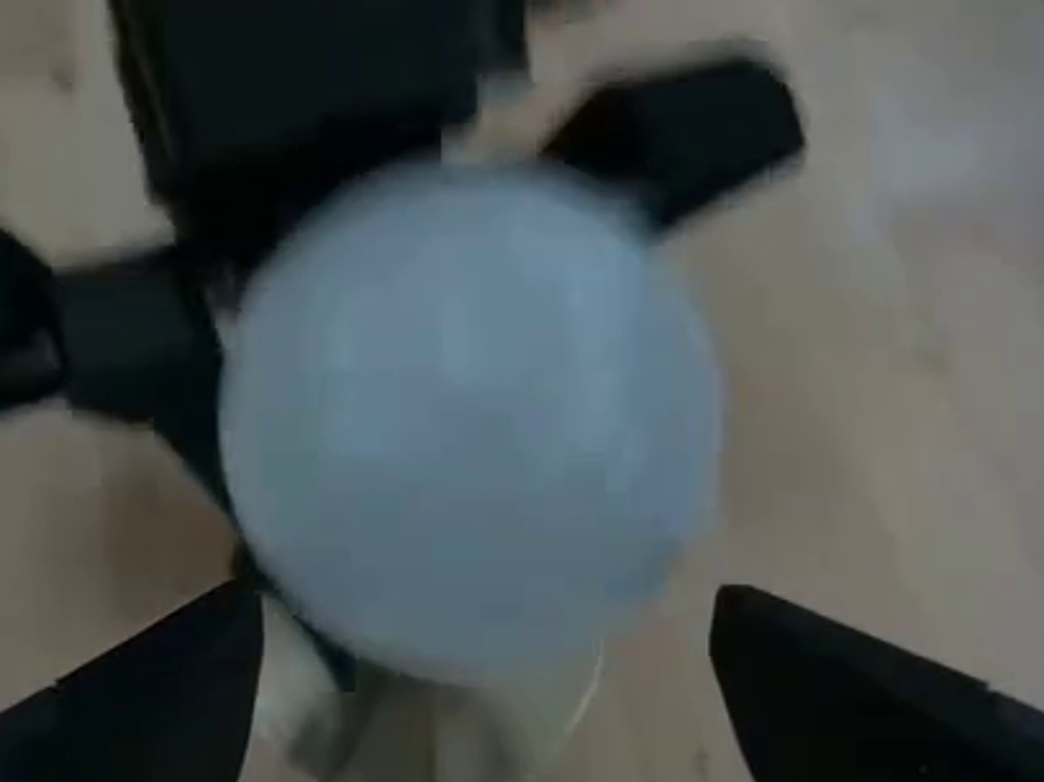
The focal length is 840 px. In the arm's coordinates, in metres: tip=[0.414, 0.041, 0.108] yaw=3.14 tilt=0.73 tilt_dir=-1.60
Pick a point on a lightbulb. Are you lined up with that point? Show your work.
Lightbulb: at (468, 421)
Spot straight below the gripper: (437, 697)
Offset right in the picture ≈ -0.005 m, after correcting for the viewing angle (in raw pixels, the point is right of the landing spot)
Offset up in the picture ≈ 0.013 m
Picture right, in the arm's axes = (cos(yaw), sin(yaw)) = (cos(3.14), sin(3.14)) = (-1.000, 0.002)
Picture up, in the arm's axes = (-sin(yaw), cos(yaw)) = (-0.002, -1.000)
Move = offset right × picture right + offset up × picture up = -0.005 × (-1.000, 0.002) + 0.013 × (-0.002, -1.000) = (0.005, -0.013) m
Target = tip + move = (0.414, 0.041) + (0.005, -0.013) = (0.419, 0.028) m
Length of the move = √(0.005² + (-0.013)²) = 0.014 m
Lined up (within 0.02 m)? 0.014 < 0.02, so yes
